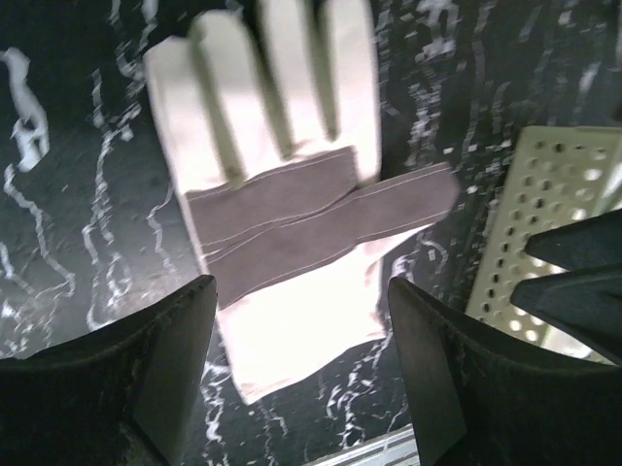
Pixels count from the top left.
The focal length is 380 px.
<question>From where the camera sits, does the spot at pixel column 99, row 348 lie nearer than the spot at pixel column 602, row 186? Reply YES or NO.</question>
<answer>YES</answer>
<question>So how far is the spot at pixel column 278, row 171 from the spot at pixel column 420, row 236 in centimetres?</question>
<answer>14.6 cm</answer>
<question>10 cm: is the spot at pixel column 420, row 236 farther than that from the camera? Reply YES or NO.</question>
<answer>YES</answer>
